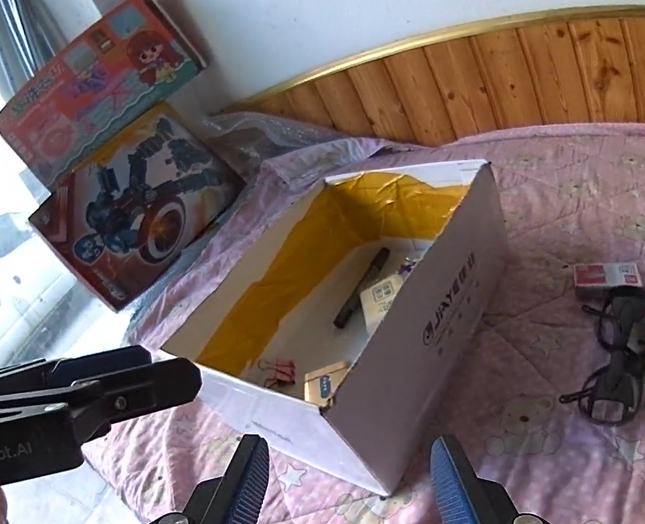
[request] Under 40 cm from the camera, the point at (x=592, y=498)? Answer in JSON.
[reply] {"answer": true}
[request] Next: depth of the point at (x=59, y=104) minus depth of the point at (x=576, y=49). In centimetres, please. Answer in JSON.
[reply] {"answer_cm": 27.7}
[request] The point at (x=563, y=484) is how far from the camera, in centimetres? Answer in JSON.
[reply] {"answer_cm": 21.5}
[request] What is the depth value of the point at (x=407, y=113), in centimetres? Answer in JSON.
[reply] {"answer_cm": 80.7}
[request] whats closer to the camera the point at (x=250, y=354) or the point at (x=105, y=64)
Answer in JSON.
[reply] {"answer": "point at (x=250, y=354)"}
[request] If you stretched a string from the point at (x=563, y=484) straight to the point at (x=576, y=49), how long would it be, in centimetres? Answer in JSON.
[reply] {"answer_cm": 65.8}
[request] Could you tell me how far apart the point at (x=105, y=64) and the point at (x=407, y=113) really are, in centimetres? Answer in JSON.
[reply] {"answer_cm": 73.0}
